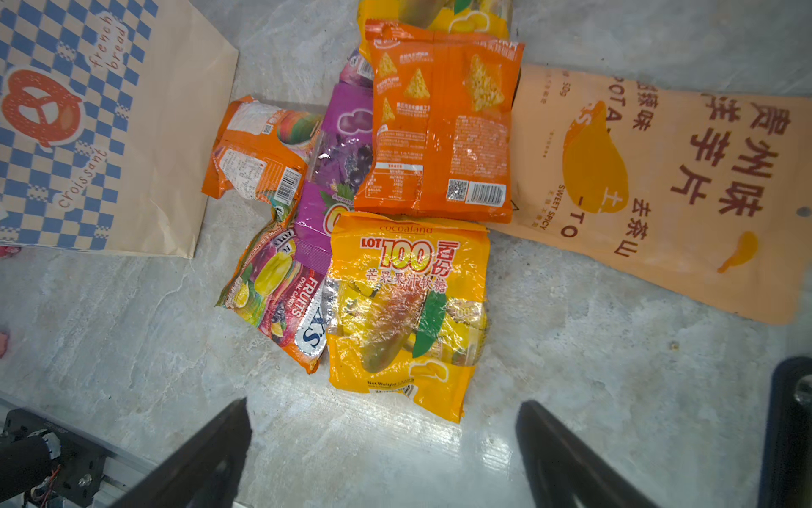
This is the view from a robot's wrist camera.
Q1. Compared to 40 cm, is the yellow mango packet at 404,282 wider?
A1. No

Q2. Depth-wise, the paper bag at 116,76 or the tall orange chip packet at 446,78: which comes first?
A2. tall orange chip packet

